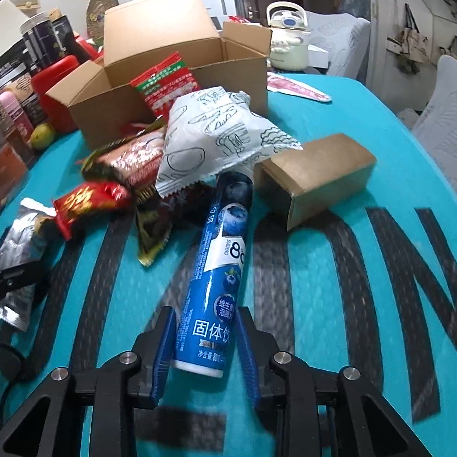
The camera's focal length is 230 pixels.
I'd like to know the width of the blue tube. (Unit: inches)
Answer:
1.0 inches.
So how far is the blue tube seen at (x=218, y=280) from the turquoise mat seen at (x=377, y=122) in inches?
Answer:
12.8 inches.
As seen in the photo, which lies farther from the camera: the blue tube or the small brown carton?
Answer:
The small brown carton.
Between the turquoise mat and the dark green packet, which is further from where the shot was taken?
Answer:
The turquoise mat.
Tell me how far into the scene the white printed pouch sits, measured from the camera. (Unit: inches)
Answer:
4.9 inches.
